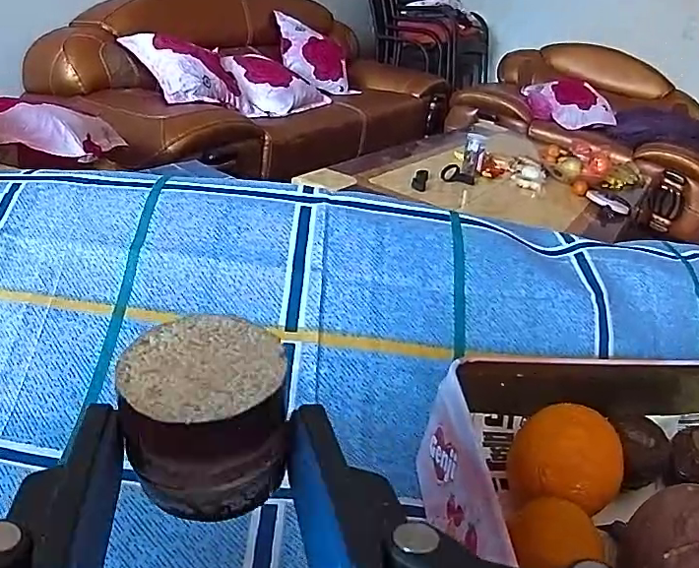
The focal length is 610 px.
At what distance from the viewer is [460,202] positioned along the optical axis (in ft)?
4.923

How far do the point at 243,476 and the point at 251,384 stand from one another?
0.018m

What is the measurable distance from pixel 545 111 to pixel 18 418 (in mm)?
3239

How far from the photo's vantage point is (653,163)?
2780mm

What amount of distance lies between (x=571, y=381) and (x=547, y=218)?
1354 mm

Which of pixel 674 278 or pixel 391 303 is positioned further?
pixel 674 278

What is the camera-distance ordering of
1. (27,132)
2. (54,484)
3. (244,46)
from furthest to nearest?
(244,46)
(27,132)
(54,484)

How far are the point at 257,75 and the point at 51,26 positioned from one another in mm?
898

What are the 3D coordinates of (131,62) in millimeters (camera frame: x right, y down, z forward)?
(-789, -839, 2055)

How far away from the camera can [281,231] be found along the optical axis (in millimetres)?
291

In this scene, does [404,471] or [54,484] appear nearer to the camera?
[54,484]

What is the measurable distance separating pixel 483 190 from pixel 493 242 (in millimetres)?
1362

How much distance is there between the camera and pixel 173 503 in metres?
0.107

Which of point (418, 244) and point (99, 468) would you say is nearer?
point (99, 468)

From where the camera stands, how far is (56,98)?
6.479 ft

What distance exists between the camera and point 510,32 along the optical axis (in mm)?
3817

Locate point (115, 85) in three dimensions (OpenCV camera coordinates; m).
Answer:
(-0.842, -0.744, 2.033)

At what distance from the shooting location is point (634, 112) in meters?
3.055

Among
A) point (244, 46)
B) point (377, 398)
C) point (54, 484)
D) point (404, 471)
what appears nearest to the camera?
point (54, 484)

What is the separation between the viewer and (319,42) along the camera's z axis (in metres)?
2.920

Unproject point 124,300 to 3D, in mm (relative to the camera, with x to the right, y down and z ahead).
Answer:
(-101, 8, 260)

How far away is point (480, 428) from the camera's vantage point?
24.6 cm

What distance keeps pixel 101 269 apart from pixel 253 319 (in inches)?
2.97
